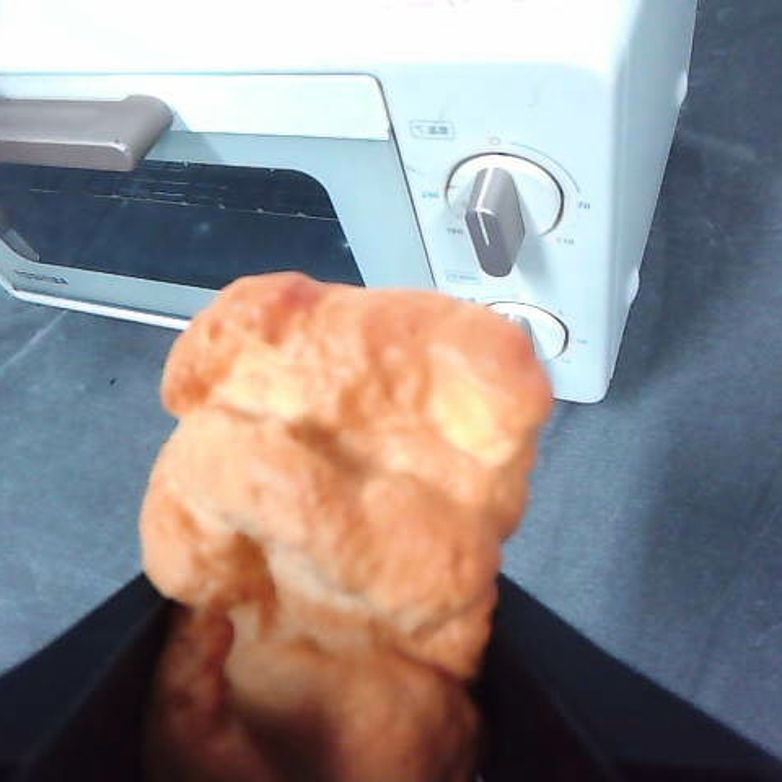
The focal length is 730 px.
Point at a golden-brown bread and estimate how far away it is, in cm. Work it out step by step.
Position in the image: (346, 489)
Endpoints: (142, 512), (499, 570)
Apparent size = √((499 - 142)² + (570 - 512)²) = 362 px
Actual size ≈ 4.3 cm
Distance from the camera = focal length · actual size / apparent size = 730 · 4.3 / 362 = 8.7 cm
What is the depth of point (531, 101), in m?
0.20
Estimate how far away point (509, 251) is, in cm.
23.0
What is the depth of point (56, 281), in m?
0.44
